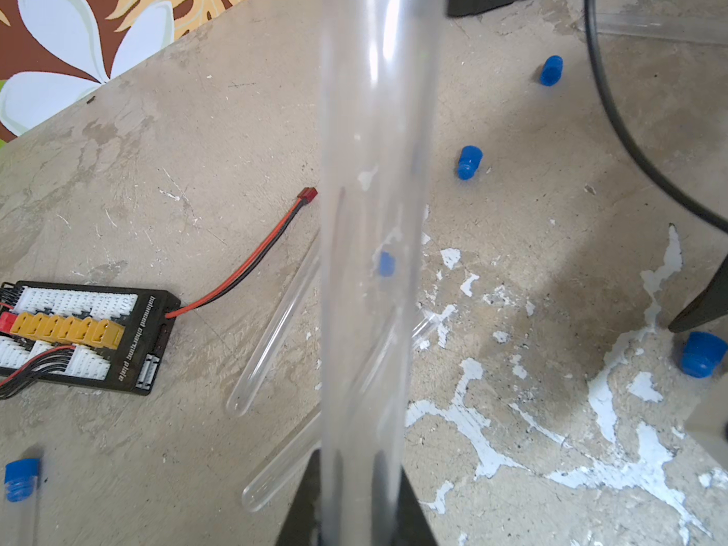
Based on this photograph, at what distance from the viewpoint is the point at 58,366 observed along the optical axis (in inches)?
9.01

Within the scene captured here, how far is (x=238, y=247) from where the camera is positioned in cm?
27.6

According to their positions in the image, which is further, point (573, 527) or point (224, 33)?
point (224, 33)

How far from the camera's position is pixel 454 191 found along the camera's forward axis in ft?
0.892

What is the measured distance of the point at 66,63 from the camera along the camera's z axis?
382 millimetres

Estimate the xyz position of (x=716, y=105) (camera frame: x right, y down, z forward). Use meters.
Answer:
(0.267, -0.120, 0.274)

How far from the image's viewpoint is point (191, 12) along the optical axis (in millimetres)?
429

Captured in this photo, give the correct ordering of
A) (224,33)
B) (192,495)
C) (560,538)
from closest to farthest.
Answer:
(560,538) → (192,495) → (224,33)

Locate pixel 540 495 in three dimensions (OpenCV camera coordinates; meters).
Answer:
(0.092, 0.109, 0.185)

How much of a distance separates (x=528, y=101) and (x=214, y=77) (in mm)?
318

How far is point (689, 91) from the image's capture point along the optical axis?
28.3 cm

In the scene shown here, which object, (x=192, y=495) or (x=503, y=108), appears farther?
(x=503, y=108)

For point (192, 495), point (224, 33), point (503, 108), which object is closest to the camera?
point (192, 495)

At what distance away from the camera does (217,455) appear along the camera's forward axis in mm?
212

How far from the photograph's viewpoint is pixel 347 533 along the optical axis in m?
0.066

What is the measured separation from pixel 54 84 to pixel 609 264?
0.569 meters

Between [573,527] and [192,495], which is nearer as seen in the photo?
[573,527]

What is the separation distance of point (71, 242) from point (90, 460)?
0.181 meters

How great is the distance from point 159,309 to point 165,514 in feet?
0.392

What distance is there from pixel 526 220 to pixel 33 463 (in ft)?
1.181

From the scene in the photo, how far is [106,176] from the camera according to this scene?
0.332 metres

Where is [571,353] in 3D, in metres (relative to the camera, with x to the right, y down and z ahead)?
(0.123, 0.045, 0.213)
